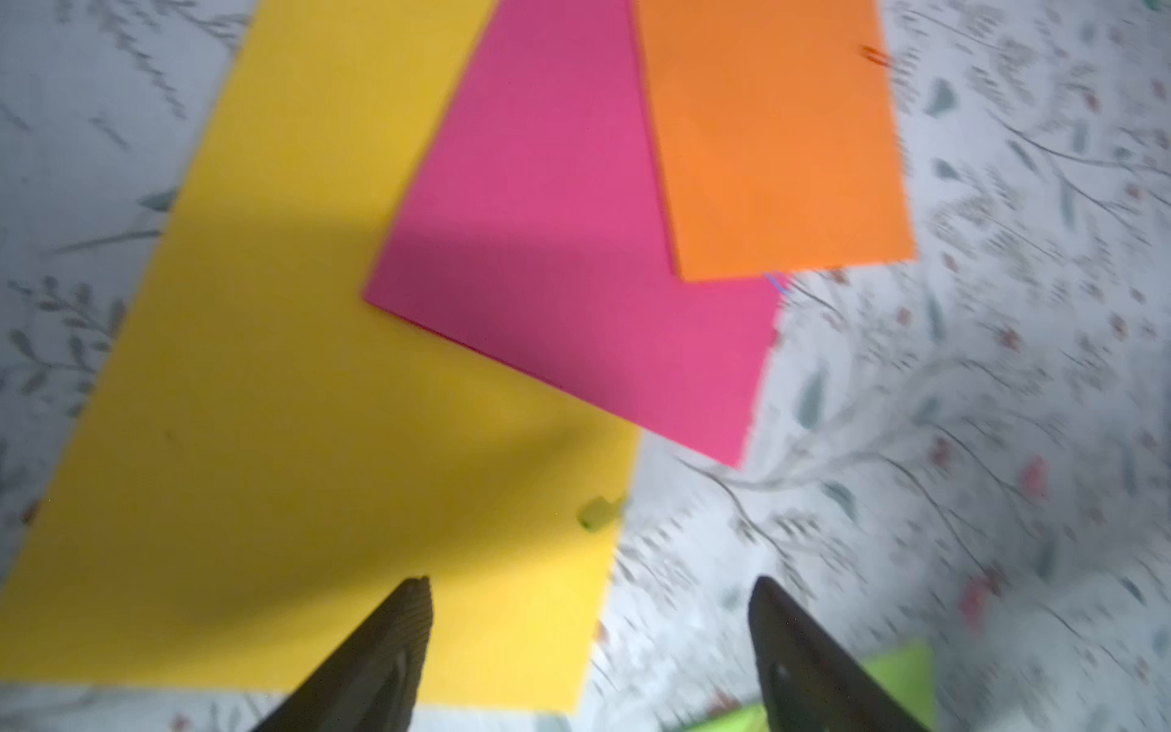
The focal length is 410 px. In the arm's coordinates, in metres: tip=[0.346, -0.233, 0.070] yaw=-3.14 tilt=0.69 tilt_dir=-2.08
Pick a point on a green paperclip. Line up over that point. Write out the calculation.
Green paperclip: pixel (598, 513)
Where the gripper would land: (534, 543)
Error right in the picture ≈ 0.023 m
Error up in the picture ≈ 0.008 m
Picture right, in the arm's axes = (cos(yaw), sin(yaw)) = (cos(-3.14), sin(-3.14)) = (-1.000, -0.002)
Picture up, in the arm's axes = (-sin(yaw), cos(yaw)) = (0.002, -1.000)
Move = error right * picture right + error up * picture up = 0.023 * (-1.000, -0.002) + 0.008 * (0.002, -1.000) = (-0.023, -0.008) m
Target = tip + move = (0.346, -0.233) + (-0.023, -0.008) = (0.323, -0.241) m
Length of the move = sqrt((-0.023)^2 + (-0.008)^2) = 0.024 m
Lined up already (within 0.02 m)? 0.024 >= 0.02, so no
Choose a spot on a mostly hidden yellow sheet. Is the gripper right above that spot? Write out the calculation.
Mostly hidden yellow sheet: pixel (284, 411)
Where the gripper would land: (534, 543)
Error right in the picture ≈ -0.072 m
Error up in the picture ≈ 0.041 m
Picture right, in the arm's axes = (cos(yaw), sin(yaw)) = (cos(-3.14), sin(-3.14)) = (-1.000, -0.002)
Picture up, in the arm's axes = (-sin(yaw), cos(yaw)) = (0.002, -1.000)
Move = error right * picture right + error up * picture up = -0.072 * (-1.000, -0.002) + 0.041 * (0.002, -1.000) = (0.072, -0.041) m
Target = tip + move = (0.346, -0.233) + (0.072, -0.041) = (0.418, -0.274) m
Length of the move = sqrt(0.072^2 + (-0.041)^2) = 0.083 m
Lined up (within 0.02 m)? 0.083 >= 0.02, so no
